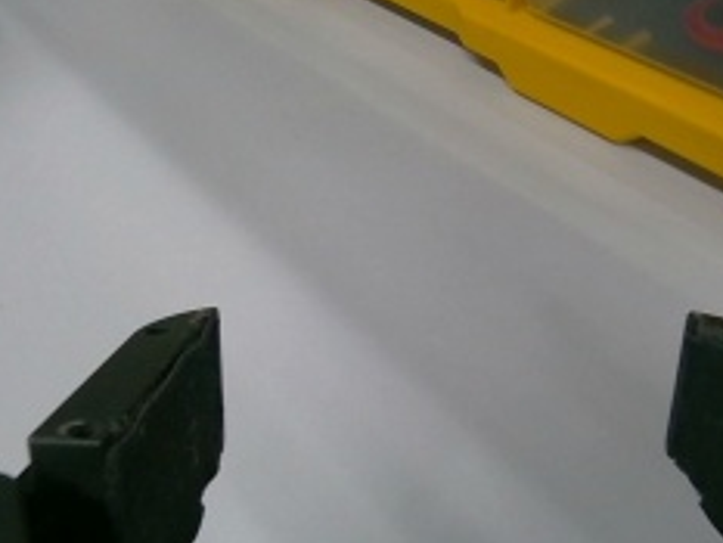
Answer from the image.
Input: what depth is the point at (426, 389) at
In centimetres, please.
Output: 18.5 centimetres
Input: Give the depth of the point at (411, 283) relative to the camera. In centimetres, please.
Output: 20.9 centimetres
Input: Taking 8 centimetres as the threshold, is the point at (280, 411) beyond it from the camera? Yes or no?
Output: Yes
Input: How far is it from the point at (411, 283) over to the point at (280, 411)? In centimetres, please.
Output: 5.6 centimetres
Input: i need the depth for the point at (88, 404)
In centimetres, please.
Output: 7.3 centimetres
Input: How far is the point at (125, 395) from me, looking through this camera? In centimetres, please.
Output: 7.5 centimetres
